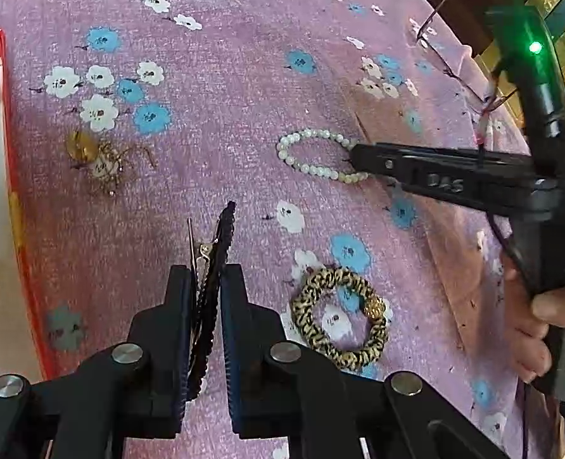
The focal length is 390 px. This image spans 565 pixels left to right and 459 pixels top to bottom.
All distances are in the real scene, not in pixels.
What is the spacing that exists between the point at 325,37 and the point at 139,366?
0.350m

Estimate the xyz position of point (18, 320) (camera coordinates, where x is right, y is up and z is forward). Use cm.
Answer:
(-11.0, -4.3, 13.6)

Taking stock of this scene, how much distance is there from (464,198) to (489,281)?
15.7 centimetres

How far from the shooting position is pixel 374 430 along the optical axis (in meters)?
0.075

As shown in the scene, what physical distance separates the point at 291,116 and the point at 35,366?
22.3 cm

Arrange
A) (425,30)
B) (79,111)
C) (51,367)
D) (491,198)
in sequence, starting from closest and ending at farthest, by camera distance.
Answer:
(51,367), (491,198), (79,111), (425,30)

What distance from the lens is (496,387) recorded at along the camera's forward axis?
0.814 ft

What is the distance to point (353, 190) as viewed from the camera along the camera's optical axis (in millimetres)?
263

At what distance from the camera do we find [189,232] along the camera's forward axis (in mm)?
198

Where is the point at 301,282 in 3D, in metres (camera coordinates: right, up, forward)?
(0.011, -0.030, 0.216)

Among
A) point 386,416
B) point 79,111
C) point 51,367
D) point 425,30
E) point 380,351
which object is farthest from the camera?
point 425,30

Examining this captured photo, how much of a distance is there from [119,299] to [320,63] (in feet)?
0.837

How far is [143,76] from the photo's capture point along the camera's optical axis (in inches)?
8.99

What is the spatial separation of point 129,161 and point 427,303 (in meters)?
0.211

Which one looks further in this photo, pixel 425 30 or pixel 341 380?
pixel 425 30

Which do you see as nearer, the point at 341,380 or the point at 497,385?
the point at 341,380

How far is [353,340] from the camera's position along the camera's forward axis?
21.4cm

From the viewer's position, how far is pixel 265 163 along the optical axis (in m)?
0.240

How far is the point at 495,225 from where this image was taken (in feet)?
1.022

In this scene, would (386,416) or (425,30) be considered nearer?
(386,416)

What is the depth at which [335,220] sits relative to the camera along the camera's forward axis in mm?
244

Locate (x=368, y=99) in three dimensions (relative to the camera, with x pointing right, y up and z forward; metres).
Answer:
(0.078, 0.110, 0.322)

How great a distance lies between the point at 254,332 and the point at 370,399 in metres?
0.033
